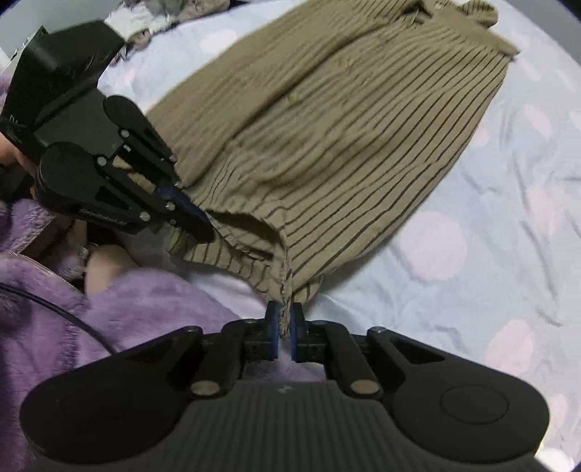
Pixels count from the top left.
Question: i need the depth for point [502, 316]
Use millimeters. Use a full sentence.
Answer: The distance between the lens and point [502, 316] is 204mm.

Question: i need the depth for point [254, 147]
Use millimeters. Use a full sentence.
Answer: The distance between the lens and point [254, 147] is 275mm.

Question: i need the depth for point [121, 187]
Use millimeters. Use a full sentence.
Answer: The distance between the lens and point [121, 187] is 158mm.

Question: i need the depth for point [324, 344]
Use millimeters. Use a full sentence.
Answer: The distance between the lens and point [324, 344] is 88mm.

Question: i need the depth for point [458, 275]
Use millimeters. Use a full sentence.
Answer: The distance between the lens and point [458, 275] is 223mm.

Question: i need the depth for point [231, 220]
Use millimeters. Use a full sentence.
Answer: The distance between the lens and point [231, 220] is 253mm.

